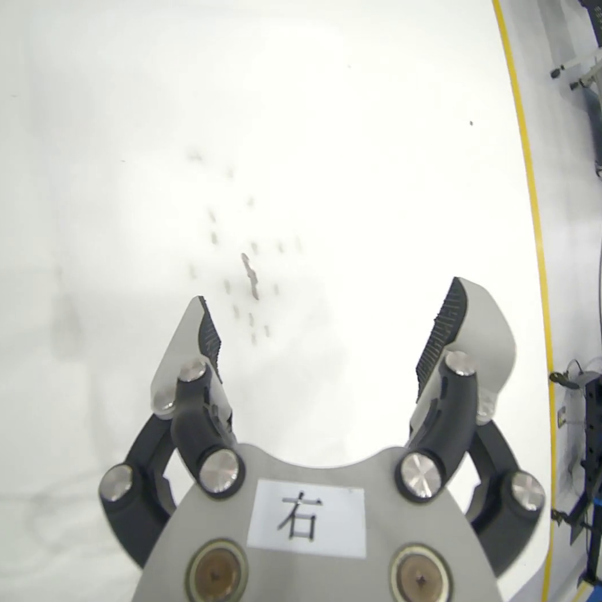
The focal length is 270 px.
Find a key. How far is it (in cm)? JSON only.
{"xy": [249, 276], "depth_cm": 17.5}
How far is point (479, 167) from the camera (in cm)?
27.1
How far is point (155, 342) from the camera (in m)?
0.15
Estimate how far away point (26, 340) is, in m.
0.13
